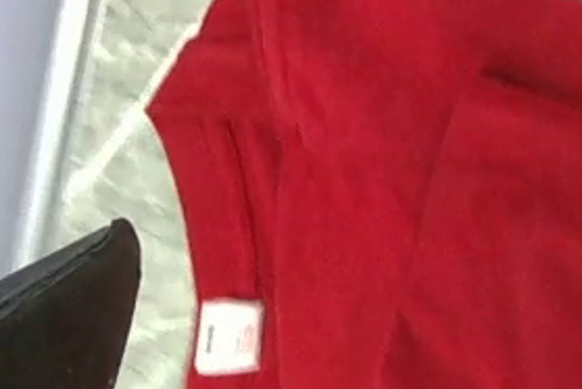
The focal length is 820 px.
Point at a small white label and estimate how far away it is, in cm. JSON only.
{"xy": [226, 339], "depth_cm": 28.8}
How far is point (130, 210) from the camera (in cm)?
30.8
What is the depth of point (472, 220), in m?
0.241
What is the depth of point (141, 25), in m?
0.286
